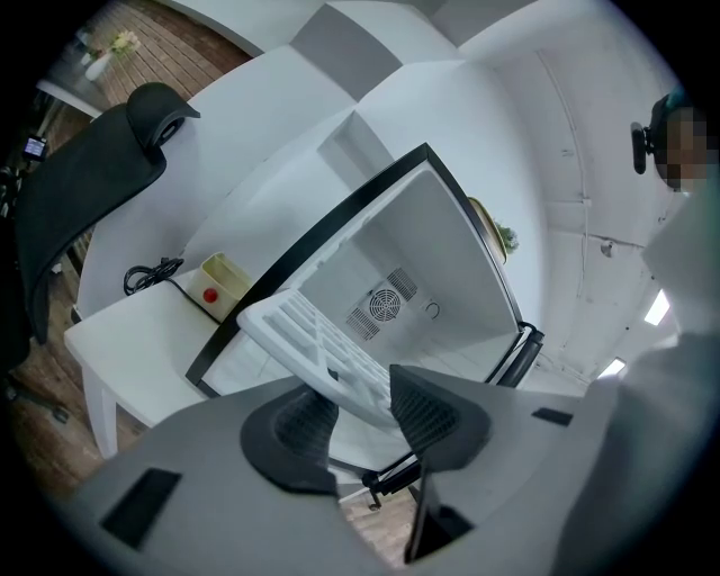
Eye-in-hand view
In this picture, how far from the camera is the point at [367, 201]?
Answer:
Approximately 171 millimetres
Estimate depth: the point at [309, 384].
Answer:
Approximately 68 millimetres
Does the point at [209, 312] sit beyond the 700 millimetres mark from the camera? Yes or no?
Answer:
No
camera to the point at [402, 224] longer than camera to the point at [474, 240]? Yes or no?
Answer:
Yes
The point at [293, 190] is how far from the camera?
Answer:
Approximately 539 millimetres
